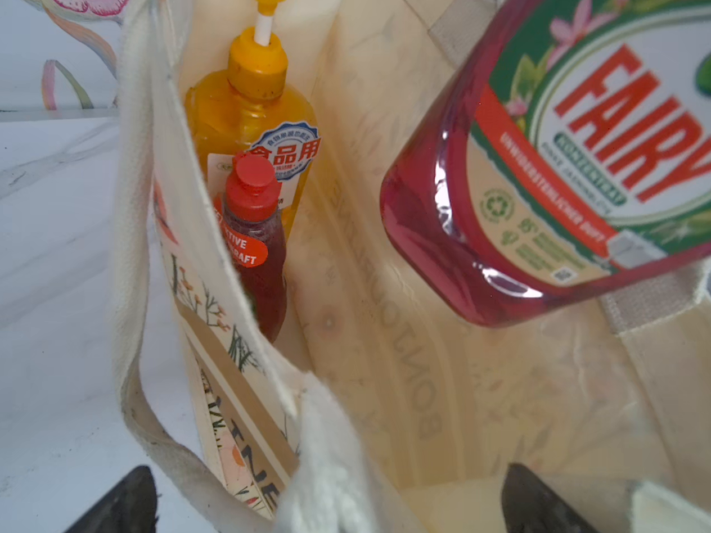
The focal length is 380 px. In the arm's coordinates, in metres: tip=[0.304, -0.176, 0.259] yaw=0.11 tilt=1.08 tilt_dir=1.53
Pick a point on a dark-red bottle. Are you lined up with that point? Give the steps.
Dark-red bottle: pixel (252, 226)
Going straight down, the gripper lands at: (331, 486)
Error right in the image ≈ -0.027 m
Error up in the image ≈ 0.125 m
Image right, in the arm's axes = (cos(yaw), sin(yaw)) = (cos(0.11), sin(0.11)) = (0.994, 0.110)
Image up, in the arm's axes = (-sin(yaw), cos(yaw)) = (-0.110, 0.994)
Move = error right × image right + error up × image up = -0.027 × (0.994, 0.110) + 0.125 × (-0.110, 0.994) = (-0.041, 0.121) m
Target = tip + move = (0.304, -0.176) + (-0.041, 0.121) = (0.263, -0.055) m
Distance to move = √((-0.041)² + 0.121²) = 0.128 m
Lined up (within 0.02 m)? 0.128 ≥ 0.02, so no
